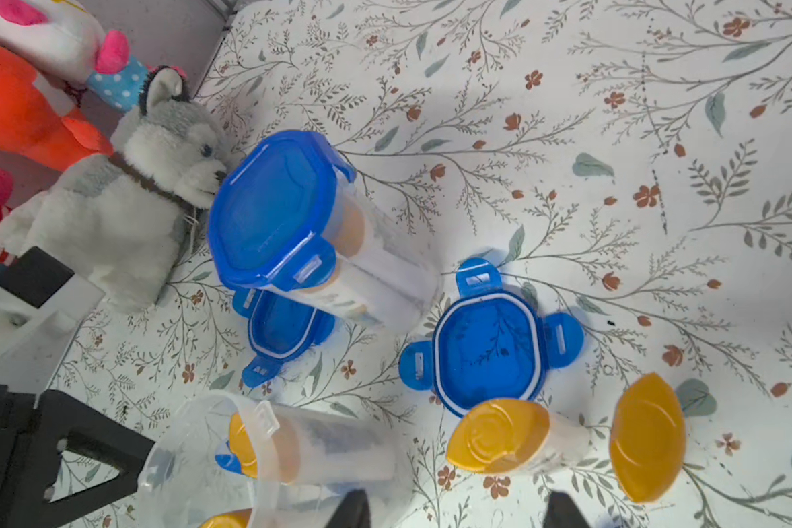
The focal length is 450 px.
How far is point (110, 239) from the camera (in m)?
0.453
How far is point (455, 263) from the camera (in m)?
0.356
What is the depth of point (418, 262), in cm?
32.7
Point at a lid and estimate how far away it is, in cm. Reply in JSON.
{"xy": [270, 213], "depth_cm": 23.9}
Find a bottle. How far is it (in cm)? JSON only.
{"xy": [509, 437], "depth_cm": 17.4}
